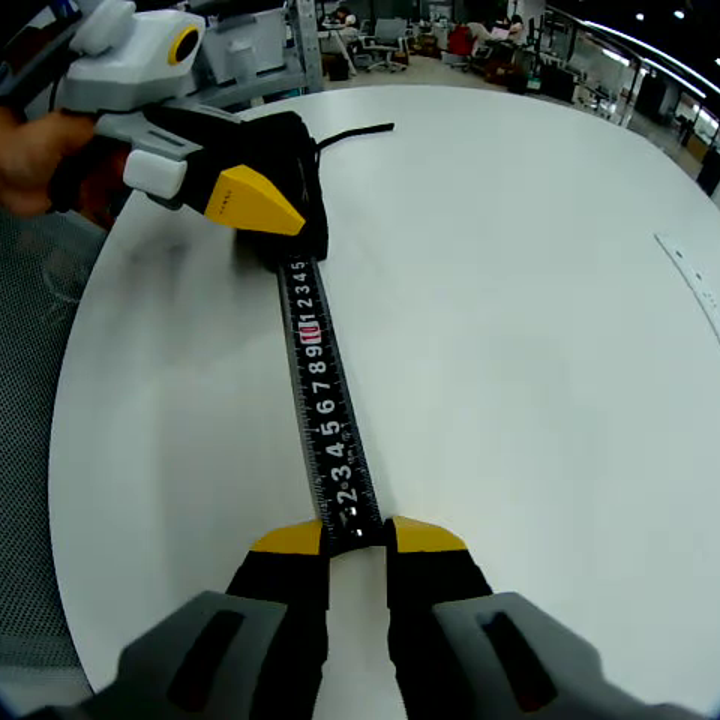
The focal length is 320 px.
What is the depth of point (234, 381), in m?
0.156
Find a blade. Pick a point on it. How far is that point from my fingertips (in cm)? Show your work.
Where the fingertips would meet: at (371, 516), depth ≈ 12.5 cm
Blade: at (324, 393), depth ≈ 13.3 cm
Forward = object depth - fingertip depth = 13.3 - 12.5 = 0.8 cm
Right of the fingertips ≈ -1.9 cm
Down from the fingertips ≈ -5.2 cm
Total distance = √(forward² + right² + down²) = √(0.8² + (-1.9)² + (-5.2)²) = 5.6 cm
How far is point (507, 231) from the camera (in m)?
0.195
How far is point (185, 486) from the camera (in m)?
0.133
